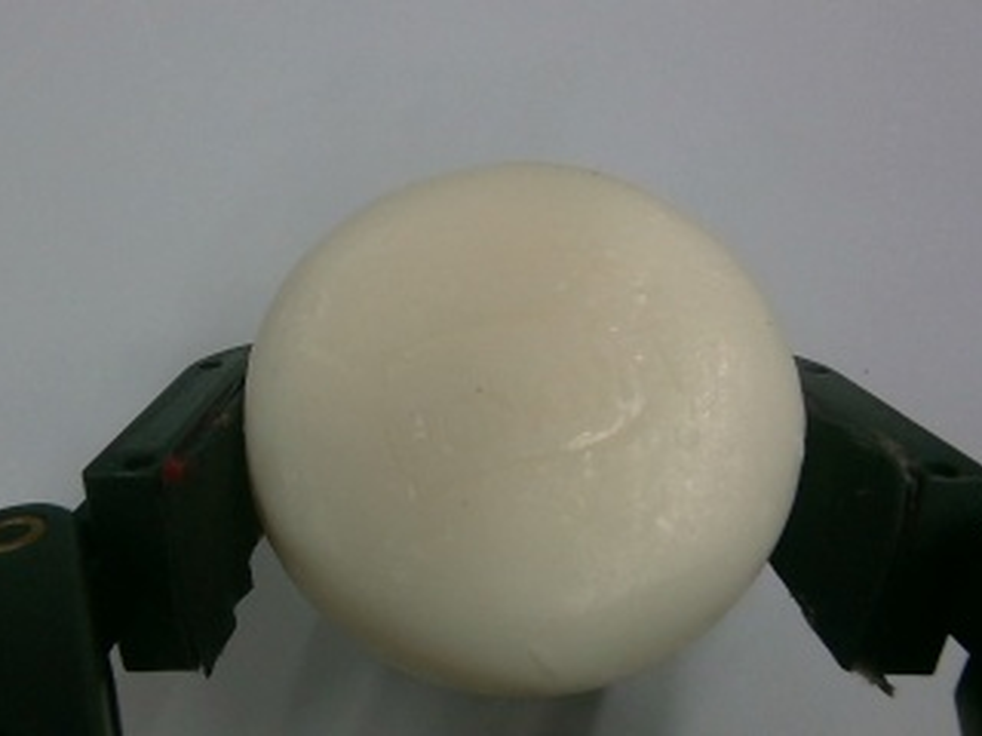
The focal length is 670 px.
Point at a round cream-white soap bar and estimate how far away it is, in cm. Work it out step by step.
Position in the image: (526, 406)
Endpoints: (371, 205), (669, 652)
Apparent size = √((669 - 371)² + (652 - 205)²) = 537 px
Actual size ≈ 5.9 cm
Depth = focal length · actual size / apparent size = 670 · 5.9 / 537 = 7.4 cm
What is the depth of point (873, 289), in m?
0.149
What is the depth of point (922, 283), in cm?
14.9
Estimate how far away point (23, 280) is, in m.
0.152
